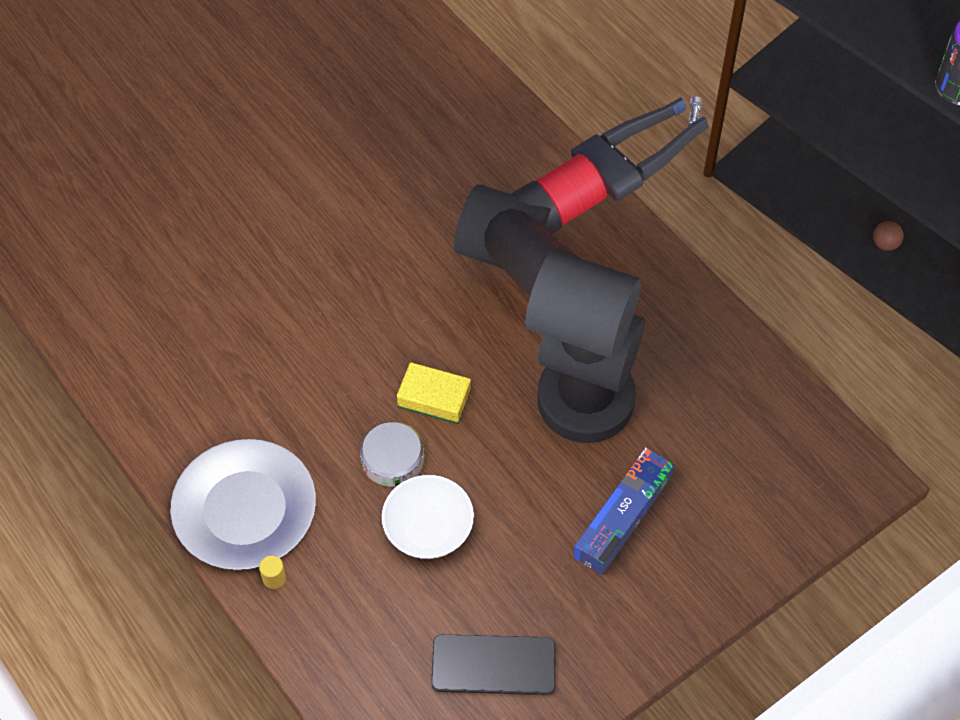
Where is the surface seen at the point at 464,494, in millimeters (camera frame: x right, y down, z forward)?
(-20, 176, 2181)

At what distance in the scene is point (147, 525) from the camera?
2957mm

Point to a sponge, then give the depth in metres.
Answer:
(434, 393), 2.264 metres

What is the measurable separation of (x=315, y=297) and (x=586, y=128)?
3.912 feet

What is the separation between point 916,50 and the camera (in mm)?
2791

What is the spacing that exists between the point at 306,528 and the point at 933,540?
1279 mm

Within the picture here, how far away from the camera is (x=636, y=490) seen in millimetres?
2183

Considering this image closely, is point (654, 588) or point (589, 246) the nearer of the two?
point (654, 588)

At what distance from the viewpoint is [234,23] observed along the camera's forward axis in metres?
2.656

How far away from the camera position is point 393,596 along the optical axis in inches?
84.50

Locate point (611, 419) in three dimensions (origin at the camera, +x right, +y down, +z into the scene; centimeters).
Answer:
(17.6, 8.0, 224.0)

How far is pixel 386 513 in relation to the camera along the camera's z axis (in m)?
2.174

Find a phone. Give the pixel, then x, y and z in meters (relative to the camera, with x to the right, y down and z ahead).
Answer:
(493, 664), at (0.017, 0.381, 2.090)

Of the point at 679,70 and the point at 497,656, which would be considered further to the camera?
the point at 679,70

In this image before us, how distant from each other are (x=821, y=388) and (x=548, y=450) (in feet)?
1.283

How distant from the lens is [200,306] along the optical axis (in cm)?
237.8

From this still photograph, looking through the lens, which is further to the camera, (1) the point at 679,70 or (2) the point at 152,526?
(1) the point at 679,70

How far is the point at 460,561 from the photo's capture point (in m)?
2.172

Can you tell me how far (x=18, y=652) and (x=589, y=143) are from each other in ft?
4.339
